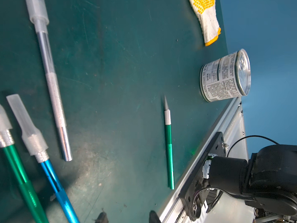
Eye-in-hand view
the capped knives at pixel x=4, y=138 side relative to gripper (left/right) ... Left.
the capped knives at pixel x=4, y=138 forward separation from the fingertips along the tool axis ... 20 mm.
